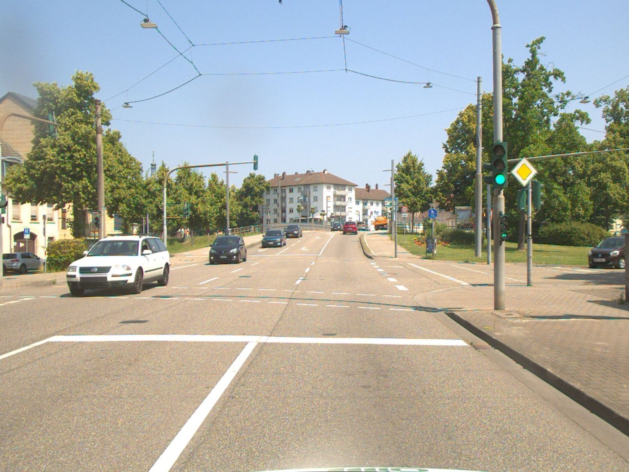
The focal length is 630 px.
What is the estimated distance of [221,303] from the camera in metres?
13.9

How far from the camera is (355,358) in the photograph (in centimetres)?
796

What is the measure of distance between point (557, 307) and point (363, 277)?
10.6 meters

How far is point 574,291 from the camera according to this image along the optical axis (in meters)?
16.5

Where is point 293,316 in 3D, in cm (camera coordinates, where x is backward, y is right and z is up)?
(-1201, -39, -145)

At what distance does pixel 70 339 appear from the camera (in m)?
9.42

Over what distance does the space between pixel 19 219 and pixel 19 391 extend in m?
51.2

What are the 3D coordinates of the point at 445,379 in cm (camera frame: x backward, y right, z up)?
(-674, 140, -146)

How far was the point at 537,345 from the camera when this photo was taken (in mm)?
8374

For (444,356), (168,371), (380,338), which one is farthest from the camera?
(380,338)

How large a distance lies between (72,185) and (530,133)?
34731 millimetres

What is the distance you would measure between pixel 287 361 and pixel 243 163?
33.6 metres

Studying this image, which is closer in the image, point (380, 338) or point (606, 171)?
point (380, 338)

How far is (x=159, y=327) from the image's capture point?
414 inches

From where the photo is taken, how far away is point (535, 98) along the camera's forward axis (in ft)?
170

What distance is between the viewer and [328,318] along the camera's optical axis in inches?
461

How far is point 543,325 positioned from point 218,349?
5.25 meters

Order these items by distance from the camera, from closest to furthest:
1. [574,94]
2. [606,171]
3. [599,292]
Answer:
1. [599,292]
2. [574,94]
3. [606,171]

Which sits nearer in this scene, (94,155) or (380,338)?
(380,338)

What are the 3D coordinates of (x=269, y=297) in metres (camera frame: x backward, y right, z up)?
(-15.45, -1.08, -1.41)

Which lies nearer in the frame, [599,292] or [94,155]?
[599,292]

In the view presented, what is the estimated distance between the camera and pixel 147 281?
1735cm

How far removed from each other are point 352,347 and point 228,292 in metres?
8.38
